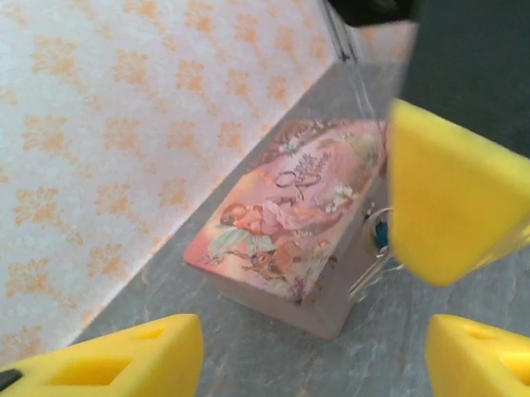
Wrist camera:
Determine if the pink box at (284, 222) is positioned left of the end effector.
yes
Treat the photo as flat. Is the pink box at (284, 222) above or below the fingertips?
above
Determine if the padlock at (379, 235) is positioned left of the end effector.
no
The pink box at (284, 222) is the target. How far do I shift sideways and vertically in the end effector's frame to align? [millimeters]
31 millimeters left, 135 millimeters down
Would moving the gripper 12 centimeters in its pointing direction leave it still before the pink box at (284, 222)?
yes
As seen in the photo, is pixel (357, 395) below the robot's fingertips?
yes
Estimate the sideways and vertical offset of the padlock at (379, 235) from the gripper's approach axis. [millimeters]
71 millimeters right, 152 millimeters down
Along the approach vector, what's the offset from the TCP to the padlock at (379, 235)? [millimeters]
~282 millimeters
